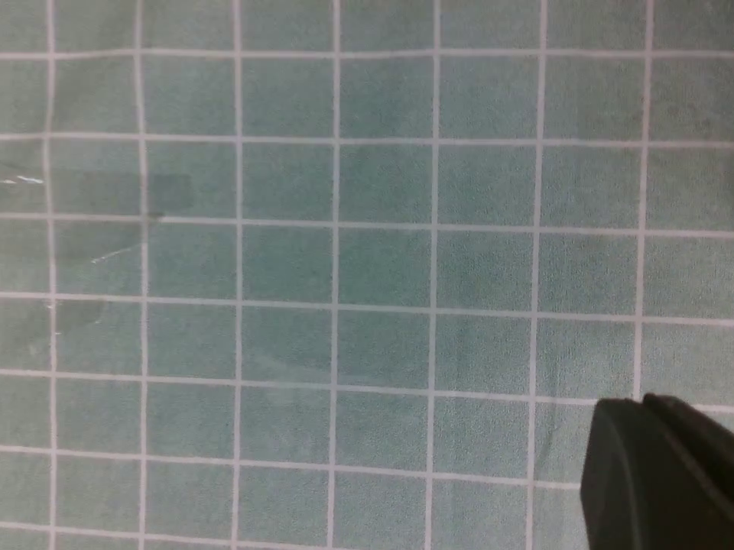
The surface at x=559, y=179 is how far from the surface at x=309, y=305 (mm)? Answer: 134 mm
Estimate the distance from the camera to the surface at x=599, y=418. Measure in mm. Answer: 110 mm
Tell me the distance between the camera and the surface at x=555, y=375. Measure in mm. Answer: 326 mm
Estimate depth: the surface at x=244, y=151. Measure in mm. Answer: 343 mm
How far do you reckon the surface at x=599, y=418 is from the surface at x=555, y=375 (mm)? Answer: 224 mm
